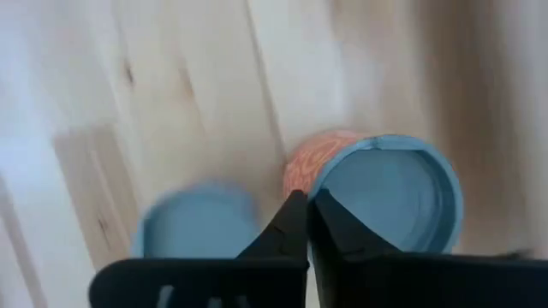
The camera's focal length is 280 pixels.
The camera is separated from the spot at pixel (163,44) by 6.1 in.
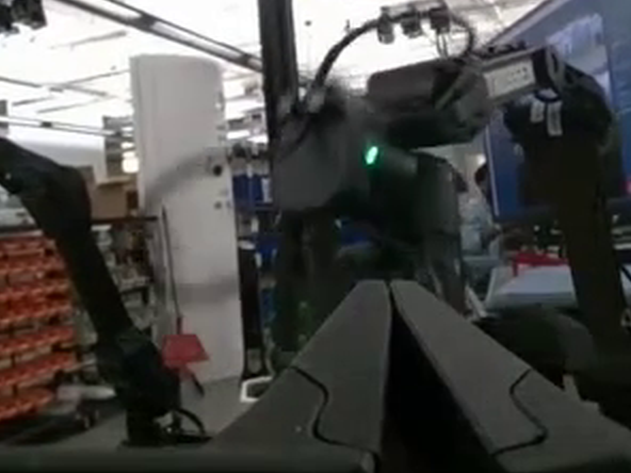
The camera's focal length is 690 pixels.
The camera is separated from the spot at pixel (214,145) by 188.7 in.
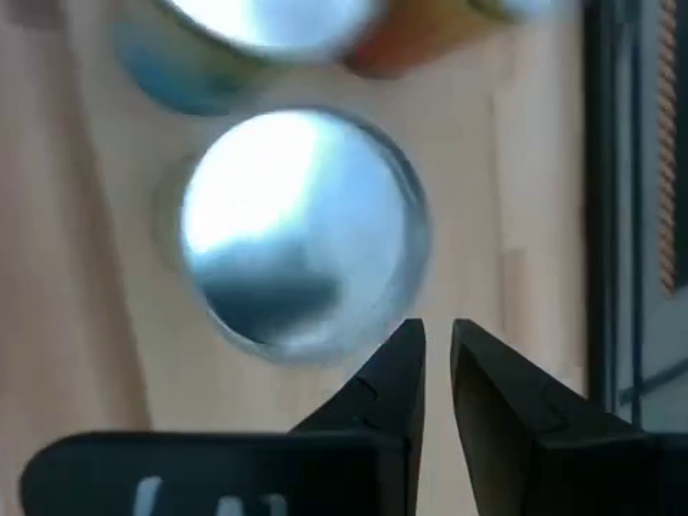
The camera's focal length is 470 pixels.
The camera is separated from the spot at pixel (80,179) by 8.7 in.
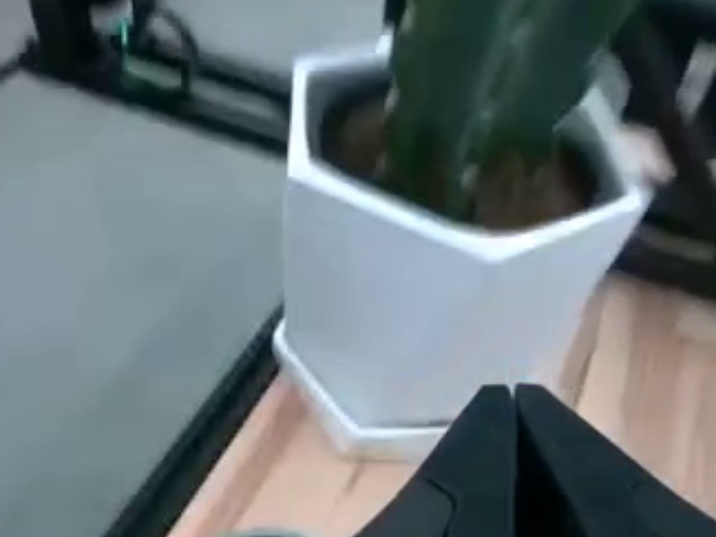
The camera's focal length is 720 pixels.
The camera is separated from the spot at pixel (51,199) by 64.0 in.
